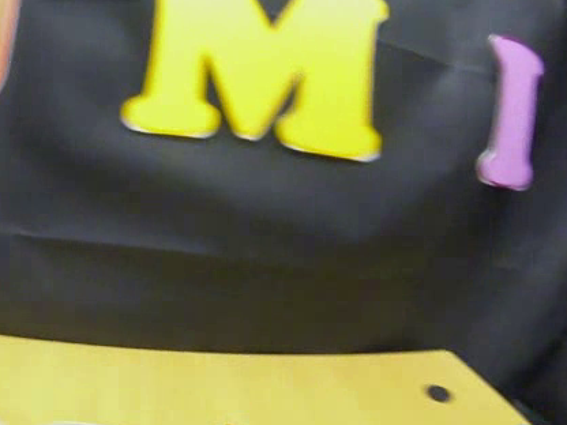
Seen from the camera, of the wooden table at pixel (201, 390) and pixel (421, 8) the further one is pixel (421, 8).
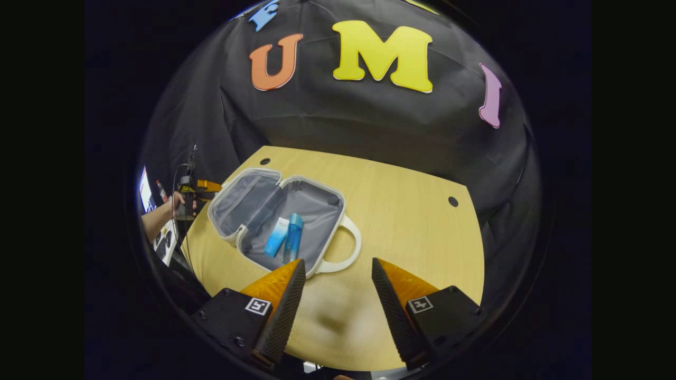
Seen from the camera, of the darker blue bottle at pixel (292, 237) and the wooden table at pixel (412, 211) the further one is the wooden table.
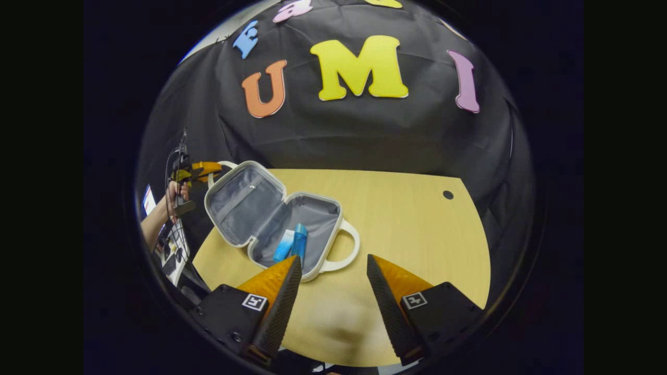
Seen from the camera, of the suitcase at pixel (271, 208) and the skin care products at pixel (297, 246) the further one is the suitcase.
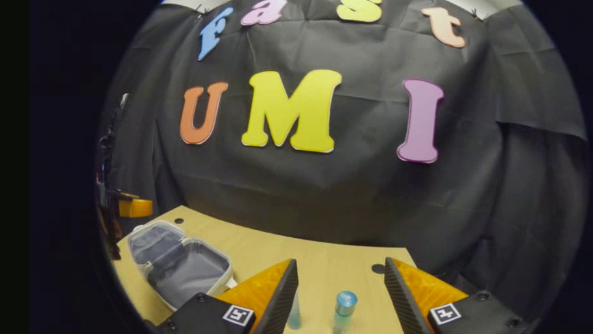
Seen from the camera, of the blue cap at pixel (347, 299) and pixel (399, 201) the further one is pixel (399, 201).
